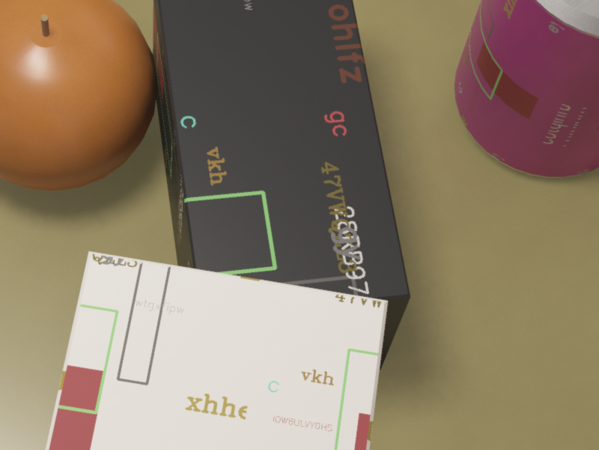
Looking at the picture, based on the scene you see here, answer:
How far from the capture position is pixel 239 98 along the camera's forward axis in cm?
52.6

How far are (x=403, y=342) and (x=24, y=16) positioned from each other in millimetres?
181

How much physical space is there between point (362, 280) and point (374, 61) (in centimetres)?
14.7

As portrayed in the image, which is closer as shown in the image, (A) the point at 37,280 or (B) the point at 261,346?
(B) the point at 261,346

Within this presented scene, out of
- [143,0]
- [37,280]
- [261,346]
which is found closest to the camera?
[261,346]

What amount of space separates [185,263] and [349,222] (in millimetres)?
63

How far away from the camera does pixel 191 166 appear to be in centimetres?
51.4

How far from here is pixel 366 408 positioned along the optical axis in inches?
13.61

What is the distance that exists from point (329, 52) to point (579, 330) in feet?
0.47

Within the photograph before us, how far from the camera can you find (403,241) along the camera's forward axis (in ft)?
1.94

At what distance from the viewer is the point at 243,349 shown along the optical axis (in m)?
0.35

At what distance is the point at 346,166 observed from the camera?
519mm

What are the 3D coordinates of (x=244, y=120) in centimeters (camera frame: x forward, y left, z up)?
(52.3, 1.9, 3.6)

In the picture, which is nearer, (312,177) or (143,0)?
(312,177)

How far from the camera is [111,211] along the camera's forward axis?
0.58m

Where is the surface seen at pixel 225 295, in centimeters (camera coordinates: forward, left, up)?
(35.4, 1.7, -1.6)

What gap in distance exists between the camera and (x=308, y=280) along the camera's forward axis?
1.641 feet
